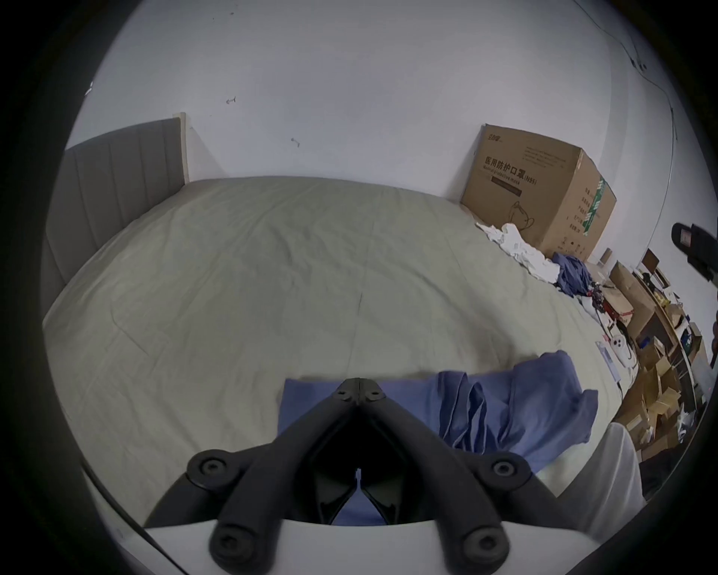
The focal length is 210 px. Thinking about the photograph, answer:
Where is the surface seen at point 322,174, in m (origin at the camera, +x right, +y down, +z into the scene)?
(-0.178, -0.549, 0.923)

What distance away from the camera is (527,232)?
25.39 inches

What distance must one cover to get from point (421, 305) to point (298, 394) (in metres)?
0.23

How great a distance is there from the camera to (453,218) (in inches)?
30.16

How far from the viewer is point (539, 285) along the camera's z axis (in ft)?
1.64

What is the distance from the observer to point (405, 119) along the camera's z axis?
77.7cm

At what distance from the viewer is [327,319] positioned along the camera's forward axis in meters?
0.29

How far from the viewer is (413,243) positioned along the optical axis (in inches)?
20.02

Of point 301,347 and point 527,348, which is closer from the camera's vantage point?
point 301,347

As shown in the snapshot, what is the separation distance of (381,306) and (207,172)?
1113mm

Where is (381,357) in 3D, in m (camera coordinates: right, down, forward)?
(0.027, 0.086, 0.254)

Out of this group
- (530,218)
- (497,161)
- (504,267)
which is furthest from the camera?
(497,161)

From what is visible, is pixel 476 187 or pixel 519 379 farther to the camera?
pixel 476 187

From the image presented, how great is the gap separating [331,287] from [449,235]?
449mm

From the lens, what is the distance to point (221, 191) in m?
0.64

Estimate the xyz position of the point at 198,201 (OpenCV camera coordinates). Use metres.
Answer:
(-0.551, -0.296, 0.550)

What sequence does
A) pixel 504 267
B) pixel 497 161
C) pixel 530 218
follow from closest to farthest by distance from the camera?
1. pixel 504 267
2. pixel 530 218
3. pixel 497 161

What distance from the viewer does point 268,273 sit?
0.34m

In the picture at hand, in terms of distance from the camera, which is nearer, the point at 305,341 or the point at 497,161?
the point at 305,341

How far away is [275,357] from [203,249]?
30.4 cm

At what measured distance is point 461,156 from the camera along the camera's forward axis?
2.991 feet

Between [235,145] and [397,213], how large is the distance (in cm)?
83.6

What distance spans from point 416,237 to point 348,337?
1.233 feet
